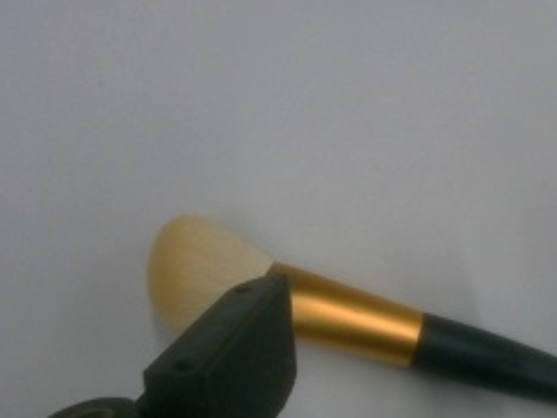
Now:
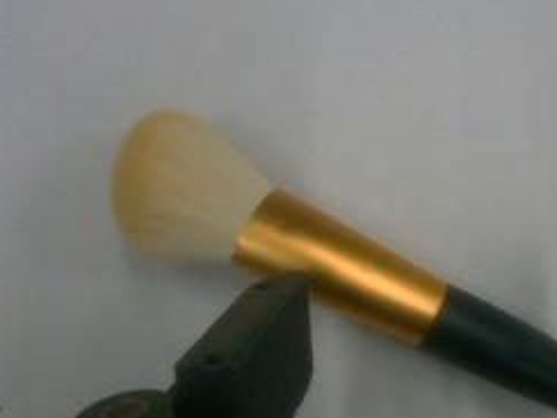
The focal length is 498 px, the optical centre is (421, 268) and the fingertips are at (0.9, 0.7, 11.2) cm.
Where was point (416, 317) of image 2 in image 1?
[402, 342]
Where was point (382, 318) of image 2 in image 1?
[373, 348]
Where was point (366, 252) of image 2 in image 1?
[355, 298]
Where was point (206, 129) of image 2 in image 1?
[216, 225]
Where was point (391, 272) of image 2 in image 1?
[378, 311]
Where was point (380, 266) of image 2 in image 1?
[368, 307]
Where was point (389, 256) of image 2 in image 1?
[374, 299]
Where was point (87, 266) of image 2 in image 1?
[125, 348]
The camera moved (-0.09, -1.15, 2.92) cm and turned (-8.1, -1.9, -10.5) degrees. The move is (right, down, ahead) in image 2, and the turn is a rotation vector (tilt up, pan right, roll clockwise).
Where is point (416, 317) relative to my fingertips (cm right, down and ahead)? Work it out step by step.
Match in image 1: (402, 342)
Lens distortion: small
Without the rotation = (402, 342) rotated by (8.1, 1.9, 10.5) degrees = (412, 268)
Parallax in y = 268 - 317 = -49 px
Pixels from centre = 268 - 268 = 0 px
Depth = (focal length · move down - pixels from centre · move ahead) / parallax = (498 · (-1.15) - 0 · 2.92) / (-49) = (-572.7 - 0) / (-49) = -572.7 / (-49) = 11.7 cm
Right of the camera = (x - centre x) · depth / focal length = (416 - 421) · 11.7 / 498 = -0.1 cm
Down from the camera = (y - centre y) · depth / focal length = (317 - 268) · 11.7 / 498 = 1.2 cm
From the fingertips = (right, down, depth) - fingertips = (-0.1, 1.2, 11.7) - (0.9, 0.7, 11.2) = (-1.0, 0.5, 0.5) cm
Is that point where the fingertips would close? yes
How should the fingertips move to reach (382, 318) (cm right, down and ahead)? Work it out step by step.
Match in image 1: (373, 348)
Lens distortion: small
Without the rotation = (373, 348) rotated by (8.1, 1.9, 10.5) degrees = (383, 269)
Parallax in y = 269 - 318 = -49 px
Pixels from centre = 269 - 268 = 1 px
Depth = (focal length · move down - pixels from centre · move ahead) / parallax = (498 · (-1.15) - 1 · 2.92) / (-49) = (-572.7 - 2.92) / (-49) = -575.62 / (-49) = 11.7 cm
Right of the camera = (x - centre x) · depth / focal length = (382 - 421) · 11.7 / 498 = -0.9 cm
Down from the camera = (y - centre y) · depth / focal length = (318 - 268) · 11.7 / 498 = 1.2 cm
From the fingertips = (right, down, depth) - fingertips = (-0.9, 1.2, 11.7) - (0.9, 0.7, 11.2) = (-1.8, 0.5, 0.5) cm
Is that point where the fingertips would close? yes
